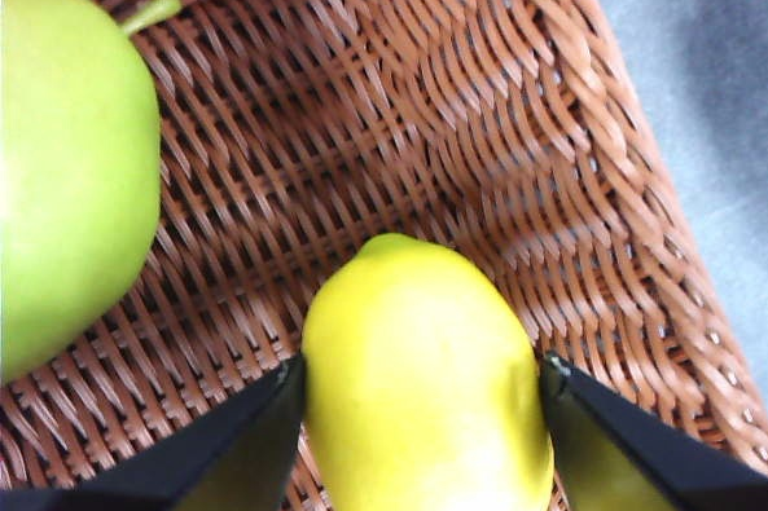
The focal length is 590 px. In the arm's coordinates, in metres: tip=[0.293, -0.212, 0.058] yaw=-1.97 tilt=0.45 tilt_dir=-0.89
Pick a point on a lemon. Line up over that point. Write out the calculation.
Lemon: at (433, 450)
Where the gripper would land: (423, 373)
Offset right in the picture ≈ -0.004 m
Offset up in the picture ≈ -0.010 m
Picture right, in the arm's axes = (cos(yaw), sin(yaw)) = (cos(-1.97), sin(-1.97)) = (-0.389, -0.921)
Picture up, in the arm's axes = (-sin(yaw), cos(yaw)) = (0.921, -0.389)
Move = offset right × picture right + offset up × picture up = -0.004 × (-0.389, -0.921) + (-0.010) × (0.921, -0.389) = (-0.008, 0.008) m
Target = tip + move = (0.293, -0.212) + (-0.008, 0.008) = (0.285, -0.204) m
Length of the move = √((-0.008)² + 0.008²) = 0.011 m
Already lined up (within 0.02 m)? 0.011 < 0.02, so yes
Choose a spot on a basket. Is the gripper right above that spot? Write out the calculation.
Basket: at (358, 91)
Where the gripper would land: (423, 373)
Offset right in the picture ≈ -0.010 m
Offset up in the picture ≈ 0.076 m
Picture right, in the arm's axes = (cos(yaw), sin(yaw)) = (cos(-1.97), sin(-1.97)) = (-0.389, -0.921)
Picture up, in the arm's axes = (-sin(yaw), cos(yaw)) = (0.921, -0.389)
Move = offset right × picture right + offset up × picture up = -0.010 × (-0.389, -0.921) + 0.076 × (0.921, -0.389) = (0.074, -0.020) m
Target = tip + move = (0.293, -0.212) + (0.074, -0.020) = (0.367, -0.232) m
Length of the move = √(0.074² + (-0.020)²) = 0.077 m
Lined up (within 0.02 m)? 0.077 ≥ 0.02, so no
